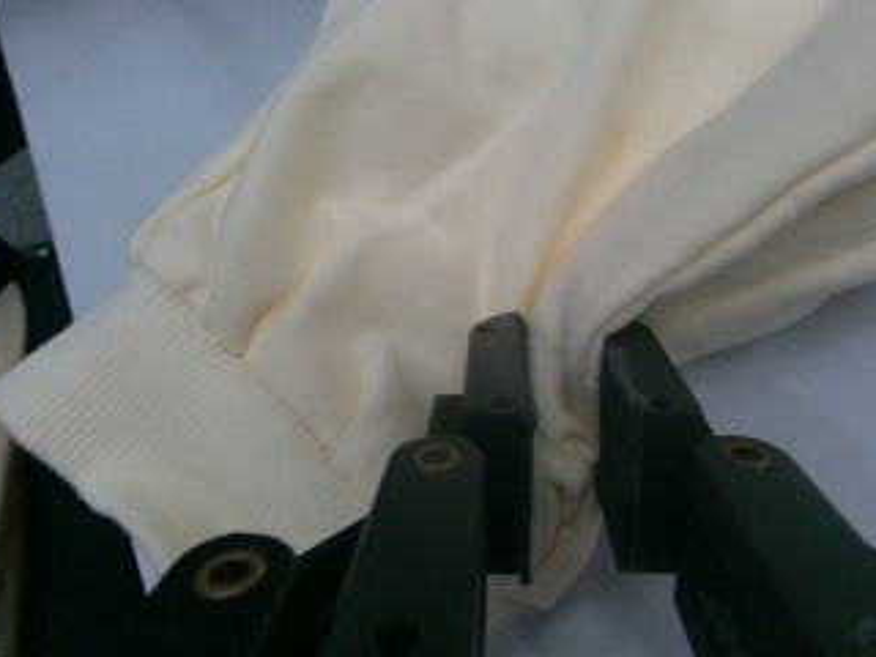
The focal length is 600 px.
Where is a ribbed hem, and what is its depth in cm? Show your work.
Position in the image: (135, 406)
Edge pixels: (111, 513), (253, 376)
Size in pixels = sqrt((253 - 111)**2 + (513 - 376)**2) = 197 px
True size ~ 3.9 cm
Depth = focal length * true size / size in pixels = 600 * 3.9 / 197 = 11.9 cm
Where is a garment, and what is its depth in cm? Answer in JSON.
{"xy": [592, 165], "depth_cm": 10.8}
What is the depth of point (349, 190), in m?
0.129
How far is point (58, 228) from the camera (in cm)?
19.0
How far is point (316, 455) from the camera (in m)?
0.117
